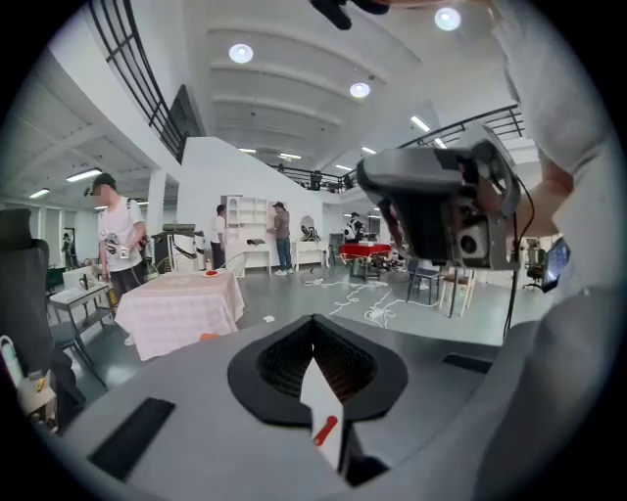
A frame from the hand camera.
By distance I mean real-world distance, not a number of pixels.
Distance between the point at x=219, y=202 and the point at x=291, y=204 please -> Just about 1.81 m.
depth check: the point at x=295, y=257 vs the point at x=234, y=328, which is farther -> The point at x=295, y=257 is farther.
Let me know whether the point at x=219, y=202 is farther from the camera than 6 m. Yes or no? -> no
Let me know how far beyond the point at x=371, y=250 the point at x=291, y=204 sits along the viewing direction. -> Roughly 1.24 m.
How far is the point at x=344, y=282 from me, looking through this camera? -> Around 2.82 m.
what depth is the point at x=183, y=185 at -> The camera is 2.66 m from the point at x=183, y=185.
